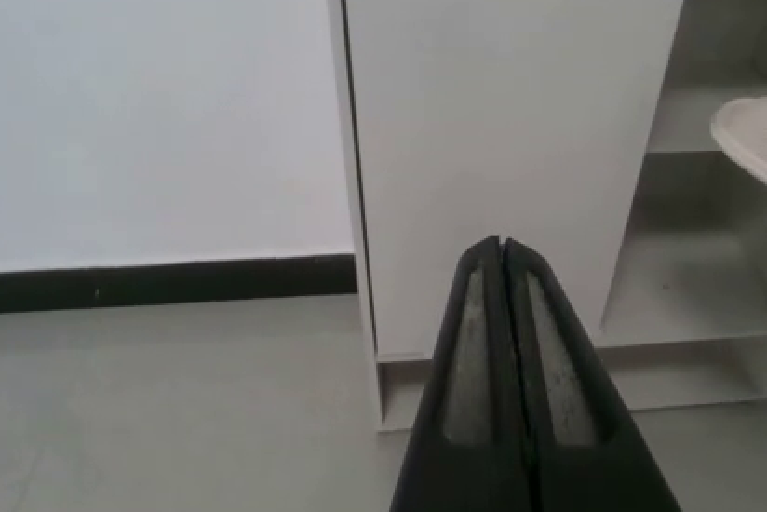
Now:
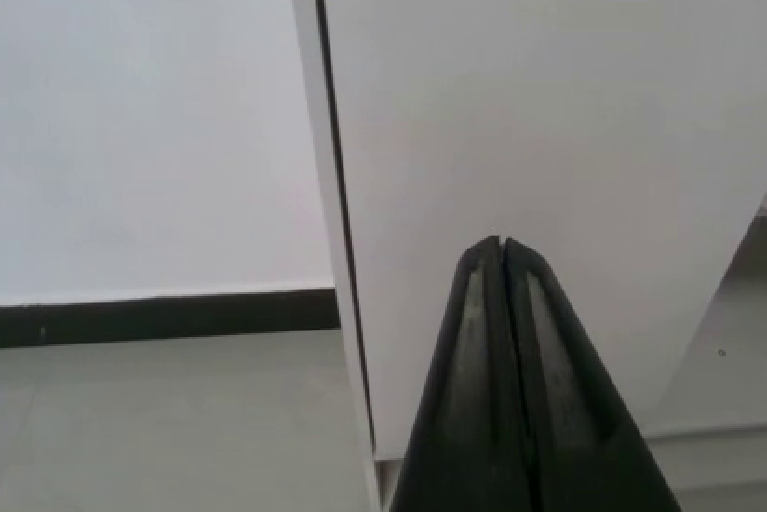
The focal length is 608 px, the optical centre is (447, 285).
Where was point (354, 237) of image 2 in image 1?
[369, 143]
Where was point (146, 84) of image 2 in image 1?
[201, 77]
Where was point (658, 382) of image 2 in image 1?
[600, 283]
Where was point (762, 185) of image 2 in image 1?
[649, 106]
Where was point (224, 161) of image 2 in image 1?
[258, 140]
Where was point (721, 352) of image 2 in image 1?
[661, 284]
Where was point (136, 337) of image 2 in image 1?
[178, 299]
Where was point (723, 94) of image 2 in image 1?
[610, 37]
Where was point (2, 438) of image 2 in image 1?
[67, 377]
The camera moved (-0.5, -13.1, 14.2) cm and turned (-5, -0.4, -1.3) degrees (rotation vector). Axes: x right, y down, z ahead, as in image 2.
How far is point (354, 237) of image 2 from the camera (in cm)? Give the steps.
Match in image 1: (369, 143)
Lens distortion: small
Without the rotation = (369, 143) rotated by (5, 0.4, 1.3) degrees = (375, 84)
Disparity in y = 84 - 237 = -153 px
Pixels from centre = 84 - 285 = -201 px
Depth = (focal length * move down - pixels from centre * move ahead) / disparity = (608 * (-13.1) - (-201) * 14.2) / (-153) = (-7964.8 - (-2854.2)) / (-153) = -5110.6 / (-153) = 33.4 cm
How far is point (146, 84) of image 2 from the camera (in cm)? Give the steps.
Match in image 1: (201, 77)
Lens distortion: small
Without the rotation = (201, 77) rotated by (5, 0.4, 1.3) degrees = (203, 11)
Disparity in y = 11 - 84 = -73 px
Pixels from centre = 11 - 285 = -274 px
Depth = (focal length * move down - pixels from centre * move ahead) / disparity = (608 * (-13.1) - (-274) * 14.2) / (-73) = (-7964.8 - (-3890.8)) / (-73) = -4074 / (-73) = 55.8 cm
